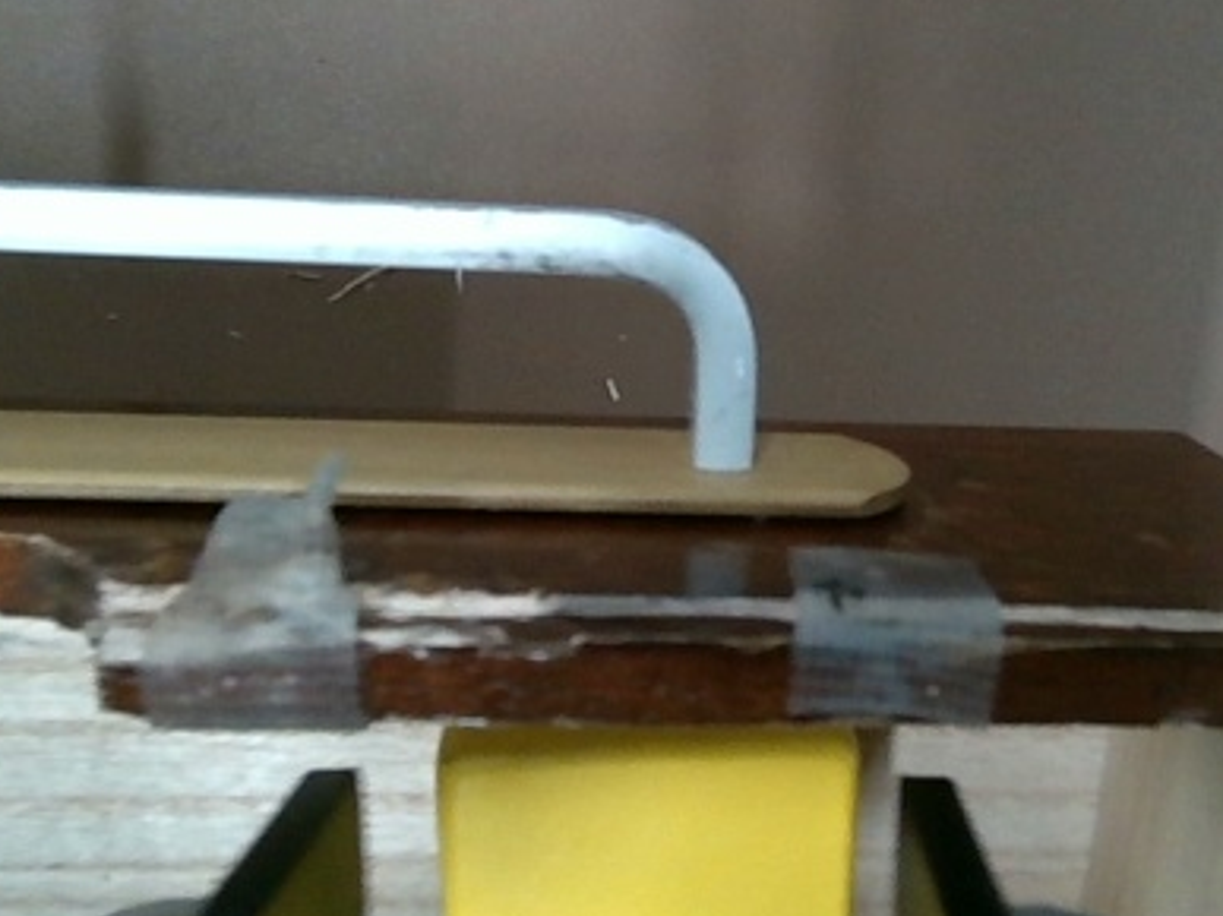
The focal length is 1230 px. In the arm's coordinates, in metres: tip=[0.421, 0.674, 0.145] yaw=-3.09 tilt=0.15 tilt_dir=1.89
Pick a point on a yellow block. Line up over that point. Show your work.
Yellow block: pixel (643, 879)
Going straight down, the gripper lands at: (638, 832)
Gap right in the picture ≈ 0.001 m
Gap up in the picture ≈ 0.006 m, ignoring height (the point only appears below the landing spot because of the viewpoint)
Picture right, in the arm's axes = (cos(yaw), sin(yaw)) = (cos(-3.09), sin(-3.09)) = (-0.999, -0.052)
Picture up, in the arm's axes = (-sin(yaw), cos(yaw)) = (0.052, -0.999)
Move = gap right * picture right + gap up * picture up = 0.001 * (-0.999, -0.052) + 0.006 * (0.052, -0.999) = (-0.001, -0.006) m
Target = tip + move = (0.421, 0.674) + (-0.001, -0.006) = (0.420, 0.668) m
Distance to move = sqrt((-0.001)^2 + (-0.006)^2) = 0.006 m
Lined up to begin with (within 0.02 m)? 0.006 < 0.02, so yes
